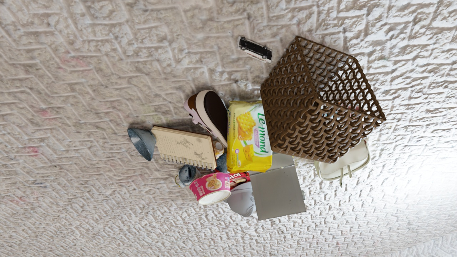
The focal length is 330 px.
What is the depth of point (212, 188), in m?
1.312
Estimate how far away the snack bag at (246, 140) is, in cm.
106.7
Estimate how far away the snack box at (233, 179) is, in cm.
143.6
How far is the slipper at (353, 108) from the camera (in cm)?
113.2
